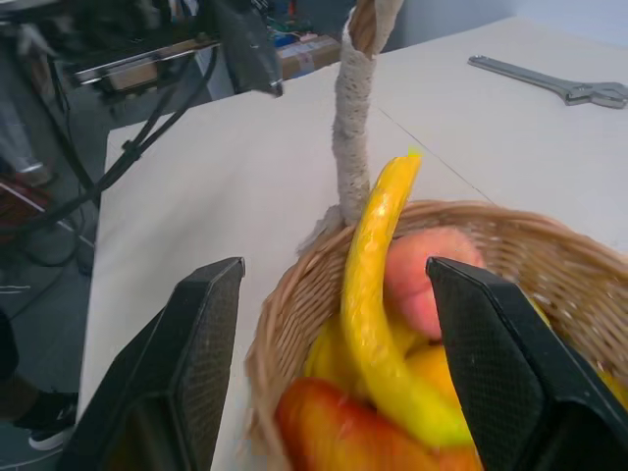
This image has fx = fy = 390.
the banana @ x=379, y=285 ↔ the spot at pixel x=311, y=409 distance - 0.07 m
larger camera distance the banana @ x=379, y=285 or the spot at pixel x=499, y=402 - The banana @ x=379, y=285
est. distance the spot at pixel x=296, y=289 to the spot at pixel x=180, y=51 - 0.13 m
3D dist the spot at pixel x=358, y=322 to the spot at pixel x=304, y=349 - 0.06 m
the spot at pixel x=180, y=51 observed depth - 0.17 m
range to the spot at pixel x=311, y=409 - 0.18 m
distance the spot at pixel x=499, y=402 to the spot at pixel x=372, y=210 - 0.16 m
